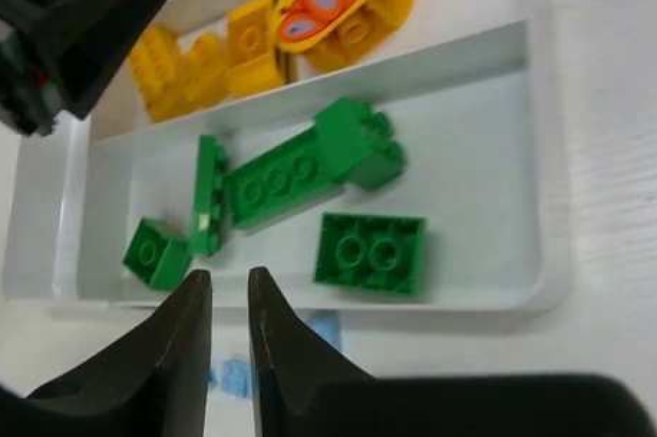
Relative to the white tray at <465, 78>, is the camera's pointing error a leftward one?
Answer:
yes
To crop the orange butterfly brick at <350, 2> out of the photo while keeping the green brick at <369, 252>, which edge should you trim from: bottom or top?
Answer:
top
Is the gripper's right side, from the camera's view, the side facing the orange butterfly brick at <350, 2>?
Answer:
yes
